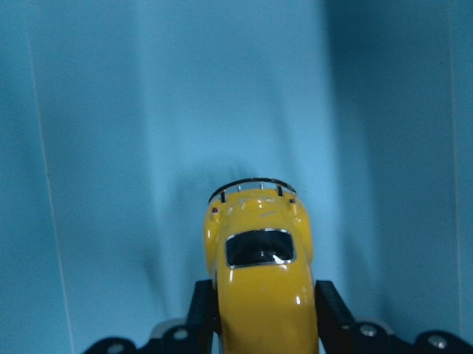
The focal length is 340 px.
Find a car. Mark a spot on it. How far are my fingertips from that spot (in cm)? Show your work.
Where the fingertips would meet: pixel (264, 302), depth ≈ 16.0 cm
Car: pixel (256, 223), depth ≈ 13.6 cm
Ahead = object depth - fingertip depth = 13.6 - 16.0 = -2.4 cm
Right of the fingertips ≈ -0.5 cm
Down from the fingertips ≈ -4.1 cm
Distance = √(ahead² + right² + down²) = √((-2.4)² + (-0.5)² + (-4.1)²) = 4.8 cm
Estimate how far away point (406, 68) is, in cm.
16.9
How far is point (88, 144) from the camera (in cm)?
18.3
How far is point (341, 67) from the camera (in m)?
0.171
